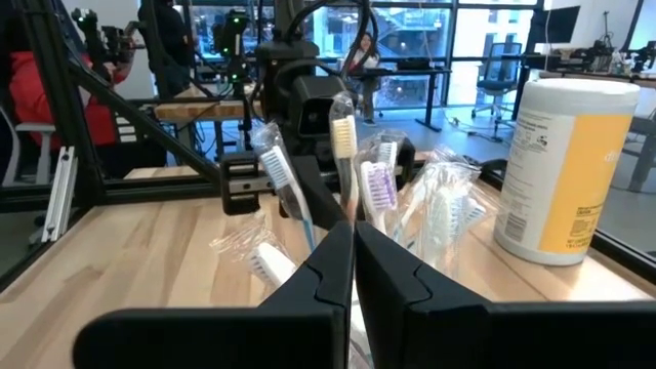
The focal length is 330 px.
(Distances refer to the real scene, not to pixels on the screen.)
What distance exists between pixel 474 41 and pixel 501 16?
463mm

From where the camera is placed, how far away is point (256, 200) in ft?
0.989

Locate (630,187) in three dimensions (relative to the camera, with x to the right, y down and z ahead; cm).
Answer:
(240.6, 4.7, 260.9)

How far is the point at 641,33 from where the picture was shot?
3140 millimetres

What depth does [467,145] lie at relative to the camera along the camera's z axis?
11.756ft

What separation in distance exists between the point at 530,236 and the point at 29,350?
53.3cm

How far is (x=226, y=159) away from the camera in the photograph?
26.6 cm

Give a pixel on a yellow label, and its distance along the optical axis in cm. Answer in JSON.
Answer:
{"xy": [574, 168], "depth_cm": 35.9}

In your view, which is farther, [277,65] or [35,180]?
[35,180]

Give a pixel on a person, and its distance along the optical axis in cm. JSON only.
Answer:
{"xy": [32, 113], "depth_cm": 165.2}

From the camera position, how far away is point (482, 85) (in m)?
4.480

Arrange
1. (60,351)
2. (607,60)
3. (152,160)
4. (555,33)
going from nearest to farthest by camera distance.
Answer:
(60,351) < (152,160) < (607,60) < (555,33)

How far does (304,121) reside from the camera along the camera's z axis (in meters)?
0.290

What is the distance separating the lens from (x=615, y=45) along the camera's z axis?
10.819 ft

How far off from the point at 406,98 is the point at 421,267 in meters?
4.700

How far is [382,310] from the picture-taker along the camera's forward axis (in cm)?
7.3

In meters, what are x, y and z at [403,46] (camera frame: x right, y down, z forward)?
(1.021, -1.787, 4.416)

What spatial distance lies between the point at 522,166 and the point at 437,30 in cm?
463.8

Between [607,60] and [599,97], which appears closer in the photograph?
[599,97]
